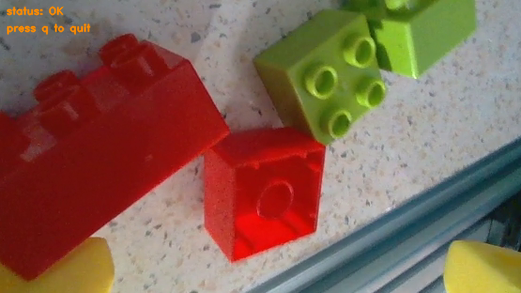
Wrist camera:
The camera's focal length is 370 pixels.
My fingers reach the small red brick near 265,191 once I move 0.4 centimeters to the left, 0.8 centimeters up and 1.7 centimeters forward.
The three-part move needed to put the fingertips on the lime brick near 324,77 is 1.3 centimeters to the right, 3.7 centimeters up and 3.3 centimeters forward.
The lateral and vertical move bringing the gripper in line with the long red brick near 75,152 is 3.8 centimeters to the left and 3.7 centimeters up.
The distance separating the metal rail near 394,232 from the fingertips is 12.9 centimeters.
